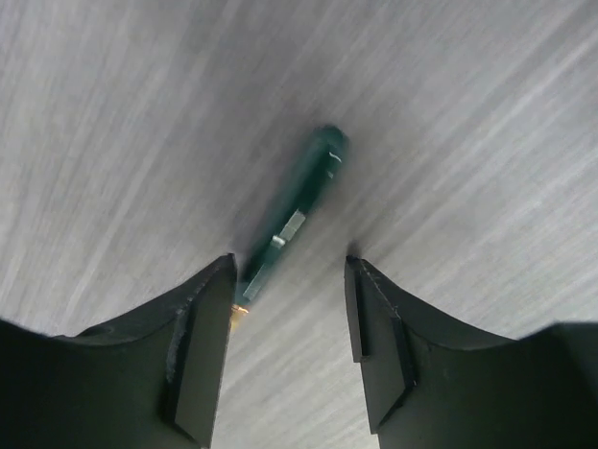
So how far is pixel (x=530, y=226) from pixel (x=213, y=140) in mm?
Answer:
119 millimeters.
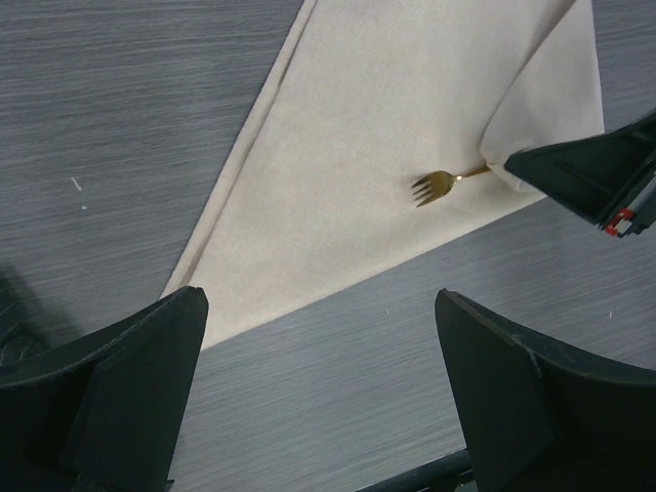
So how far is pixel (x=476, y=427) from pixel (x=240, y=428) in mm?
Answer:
292 millimeters.
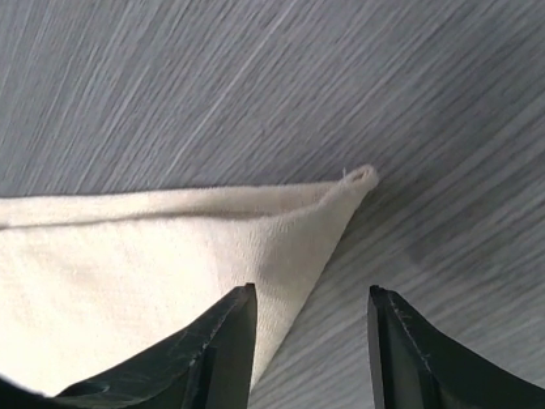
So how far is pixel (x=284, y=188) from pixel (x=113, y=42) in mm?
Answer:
94 millimeters.
